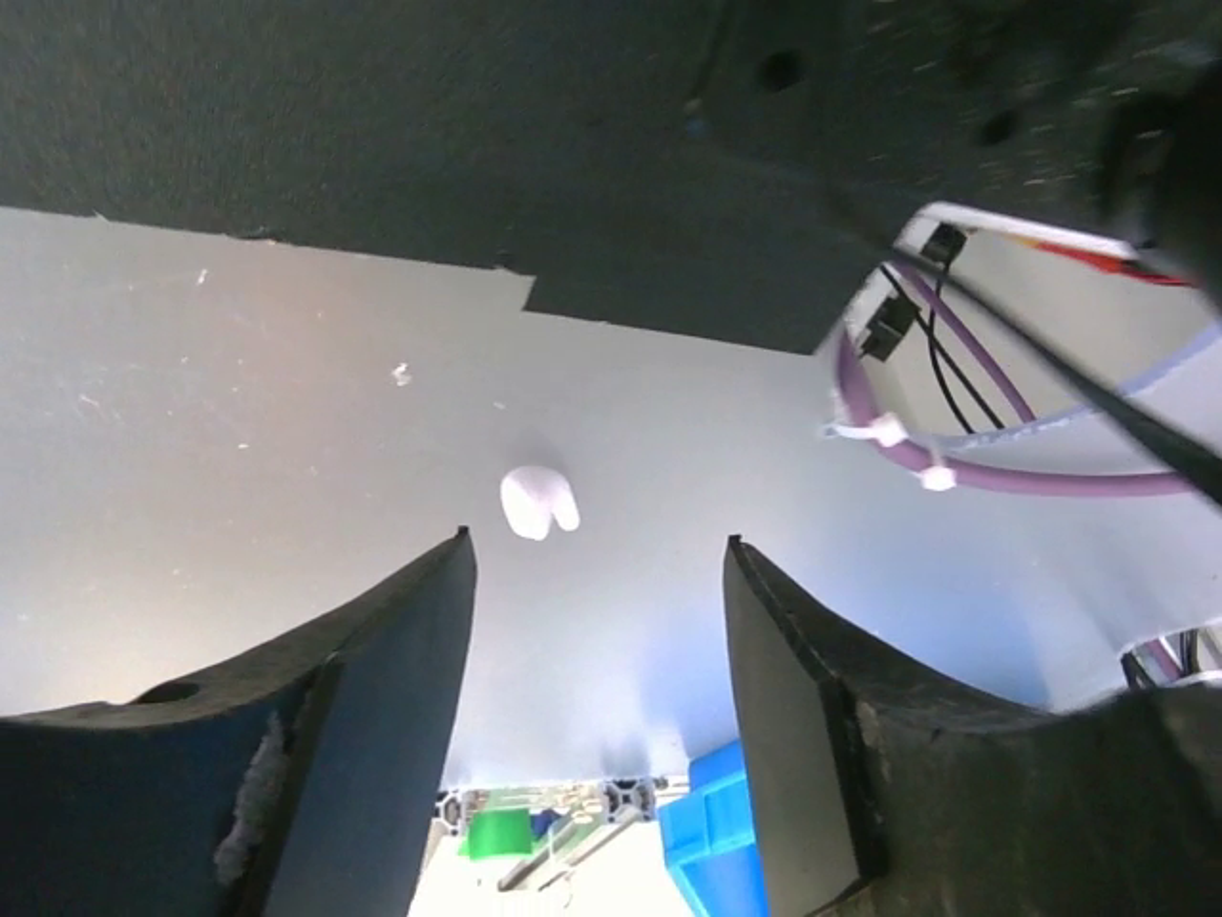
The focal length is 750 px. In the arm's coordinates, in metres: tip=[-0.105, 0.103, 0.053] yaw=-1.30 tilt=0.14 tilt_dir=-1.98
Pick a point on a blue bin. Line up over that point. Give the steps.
Blue bin: at (711, 851)
Going straight down, the gripper lands at: (584, 395)
Gap right in the picture ≈ 0.047 m
Gap up in the picture ≈ -0.314 m
Picture right, in the arm's axes = (cos(yaw), sin(yaw)) = (cos(-1.30), sin(-1.30)) = (0.267, -0.964)
Picture up, in the arm's axes = (-sin(yaw), cos(yaw)) = (0.964, 0.267)
Move = gap right × picture right + gap up × picture up = 0.047 × (0.267, -0.964) + (-0.314) × (0.964, 0.267) = (-0.290, -0.129) m
Goal = tip + move = (-0.105, 0.103) + (-0.290, -0.129) = (-0.395, -0.026) m
Distance to move = √((-0.290)² + (-0.129)²) = 0.317 m
Lined up before moving (within 0.02 m)? 0.317 ≥ 0.02, so no
